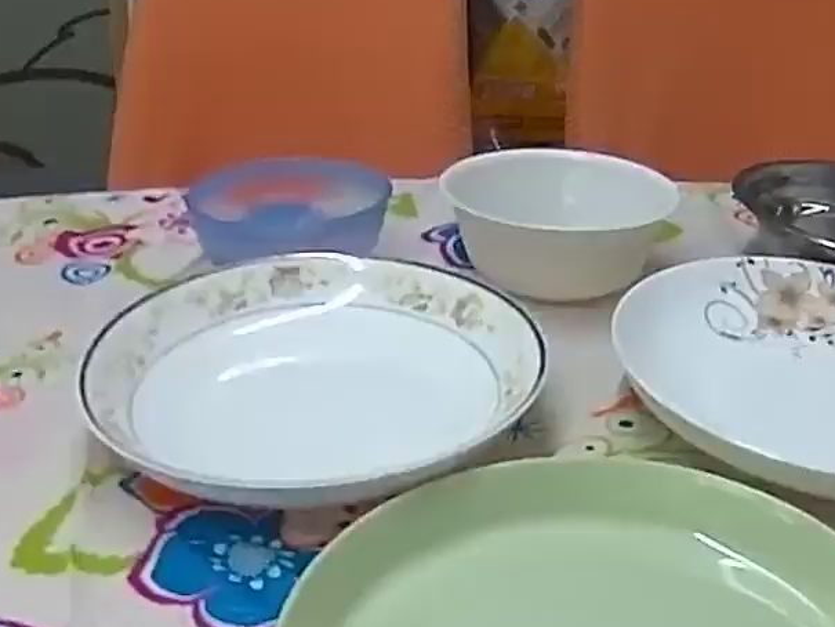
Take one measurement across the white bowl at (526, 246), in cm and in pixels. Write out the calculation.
True size ≈ 9.0 cm
Opposite edges: (460, 225), (659, 225)
Size in pixels = 659 − 460 = 199 px
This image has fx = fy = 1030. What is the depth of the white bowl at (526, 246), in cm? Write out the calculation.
Depth = focal length × true size ÷ size in pixels = 1030 × 9.0 ÷ 199 = 46.6 cm
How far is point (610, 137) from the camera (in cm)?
103.1
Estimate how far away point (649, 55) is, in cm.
101.7
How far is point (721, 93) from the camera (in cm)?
103.6
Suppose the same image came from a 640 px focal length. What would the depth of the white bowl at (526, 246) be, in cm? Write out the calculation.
Depth = focal length × true size ÷ size in pixels = 640 × 9.0 ÷ 199 = 28.9 cm
